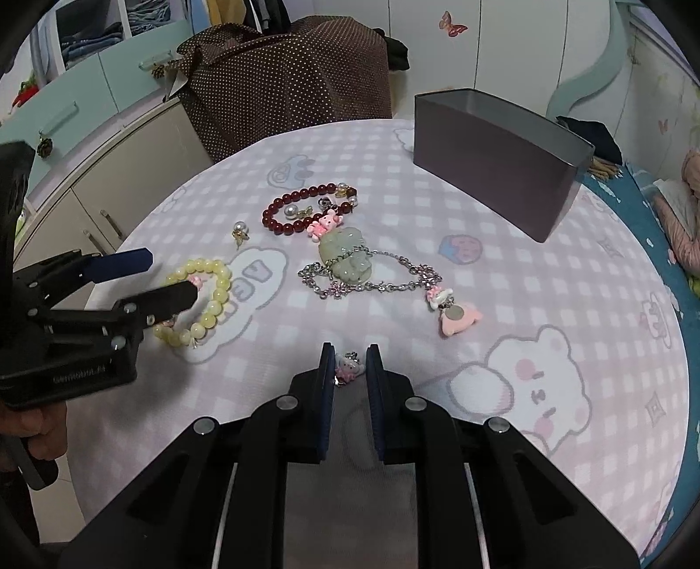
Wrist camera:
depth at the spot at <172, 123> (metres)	0.581
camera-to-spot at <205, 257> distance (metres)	0.189
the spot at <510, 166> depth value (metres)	0.153
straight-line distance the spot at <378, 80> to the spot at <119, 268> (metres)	0.895
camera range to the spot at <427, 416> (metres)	0.069
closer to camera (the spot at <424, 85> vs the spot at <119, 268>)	spot at <119, 268>
